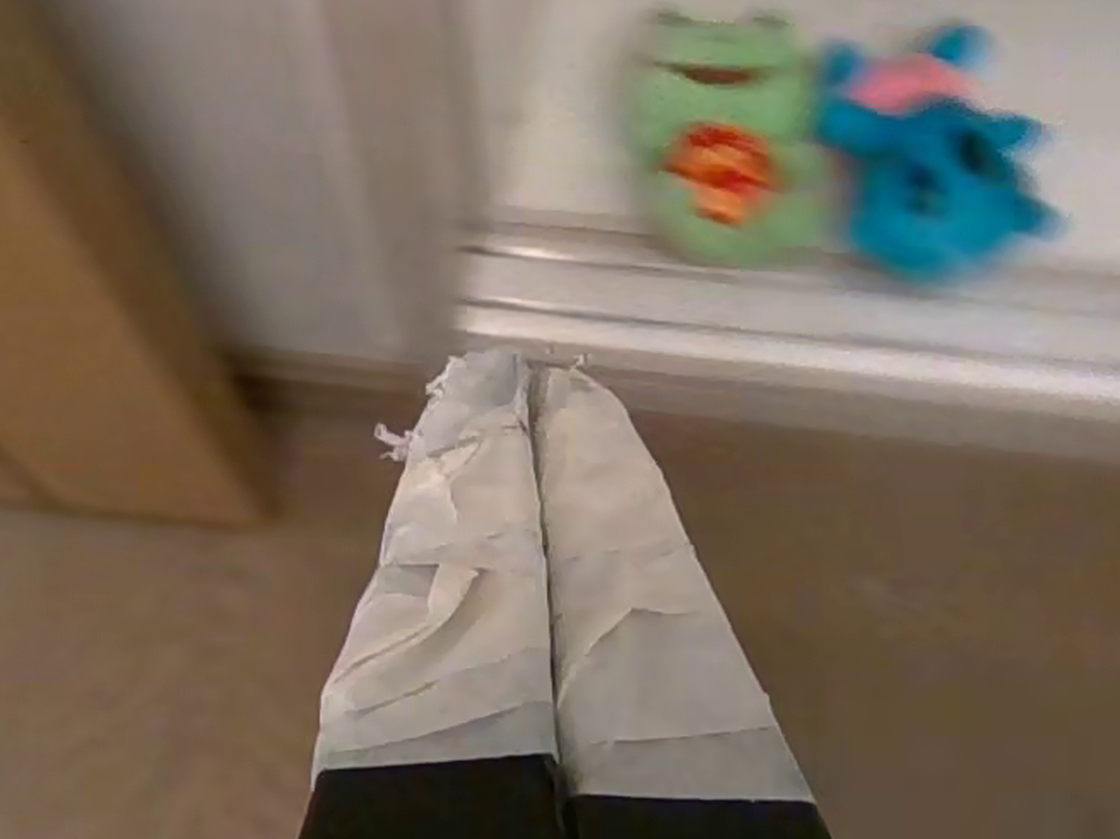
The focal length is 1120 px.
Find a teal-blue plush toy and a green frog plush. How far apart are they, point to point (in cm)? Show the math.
Teal-blue plush toy: at (948, 205), depth ~ 65.8 cm
Green frog plush: at (727, 154), depth ~ 70.3 cm
Gap across the image ~ 12.6 cm
Depth gap = 70.3 - 65.8 = 4.5 cm
Straight-line distance = sqrt(gap across the image**2 + depth gap**2) = sqrt(12.6**2 + 4.5**2) = 13.4 cm
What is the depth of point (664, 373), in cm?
76.1
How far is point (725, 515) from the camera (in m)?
0.764
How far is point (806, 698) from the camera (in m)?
0.708
